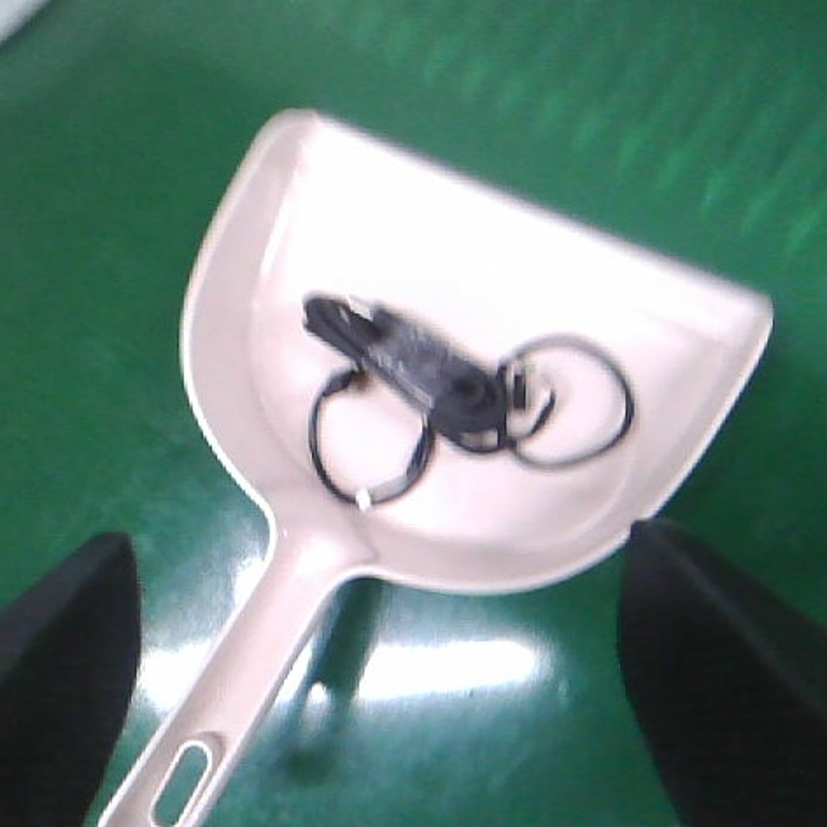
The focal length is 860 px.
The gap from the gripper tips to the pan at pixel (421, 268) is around 11.5 in.
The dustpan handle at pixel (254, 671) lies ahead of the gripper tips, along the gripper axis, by 5.8 in.
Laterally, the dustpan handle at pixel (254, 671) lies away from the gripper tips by 1.6 in to the left.
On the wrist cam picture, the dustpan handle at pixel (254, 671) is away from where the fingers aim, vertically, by 5.6 in down.
